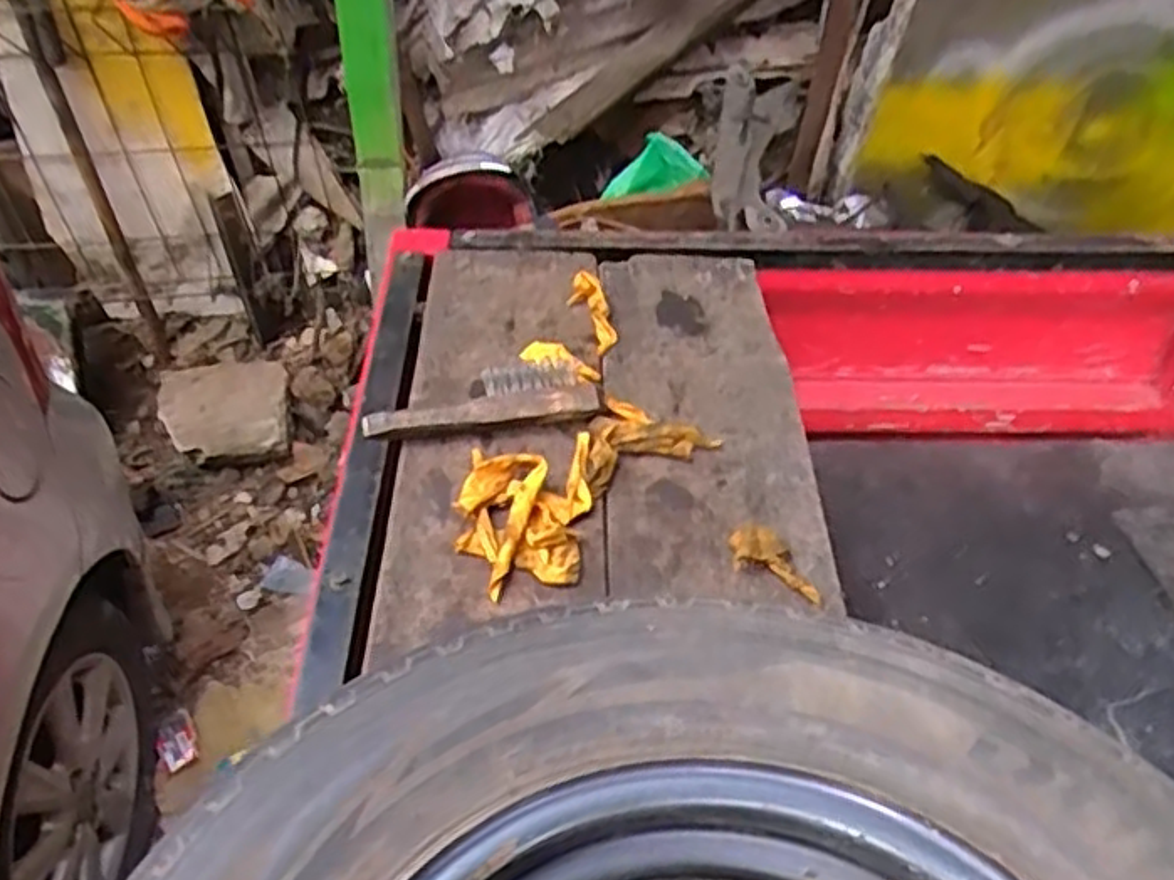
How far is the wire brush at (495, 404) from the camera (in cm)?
81.8
